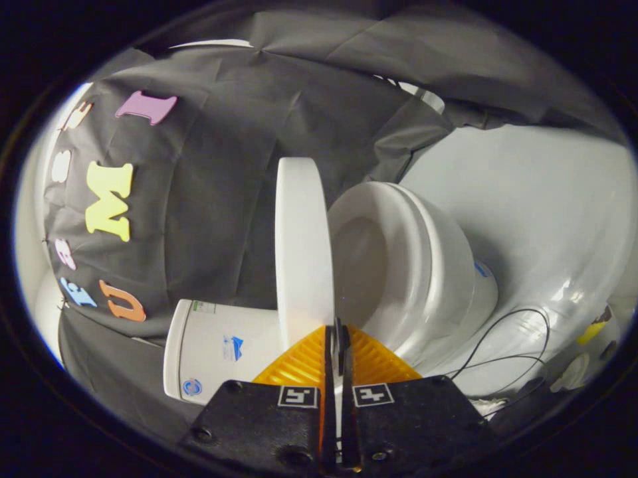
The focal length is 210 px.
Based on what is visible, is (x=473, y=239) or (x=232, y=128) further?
(x=232, y=128)

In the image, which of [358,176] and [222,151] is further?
[358,176]

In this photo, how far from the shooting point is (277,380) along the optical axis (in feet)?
0.25

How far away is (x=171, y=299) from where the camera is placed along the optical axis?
94.2 centimetres

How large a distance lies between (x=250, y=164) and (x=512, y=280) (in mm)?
1048

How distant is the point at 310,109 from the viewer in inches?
30.66

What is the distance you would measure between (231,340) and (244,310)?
0.13m

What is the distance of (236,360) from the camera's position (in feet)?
1.29

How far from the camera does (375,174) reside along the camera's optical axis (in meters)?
0.99

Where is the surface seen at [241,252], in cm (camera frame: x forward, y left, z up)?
(103.1, 39.2, -7.7)

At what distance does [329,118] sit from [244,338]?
1003 millimetres

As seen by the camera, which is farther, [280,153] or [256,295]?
[256,295]

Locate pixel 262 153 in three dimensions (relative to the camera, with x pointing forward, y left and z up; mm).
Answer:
(878, 264, 447)

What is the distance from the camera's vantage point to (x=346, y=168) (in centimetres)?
97.7

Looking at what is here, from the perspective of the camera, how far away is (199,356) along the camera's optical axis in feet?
1.18

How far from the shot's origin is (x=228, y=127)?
0.77m

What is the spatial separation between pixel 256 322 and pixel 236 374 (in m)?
0.20
